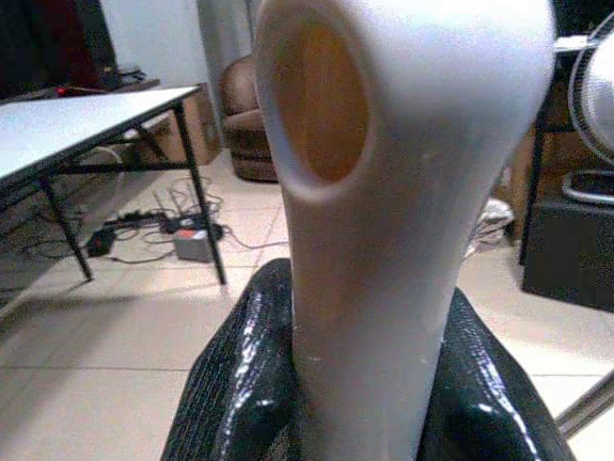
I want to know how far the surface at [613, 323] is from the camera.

approx. 1.035 meters

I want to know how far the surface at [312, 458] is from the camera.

approx. 0.066 meters

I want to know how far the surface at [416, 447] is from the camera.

approx. 0.065 meters

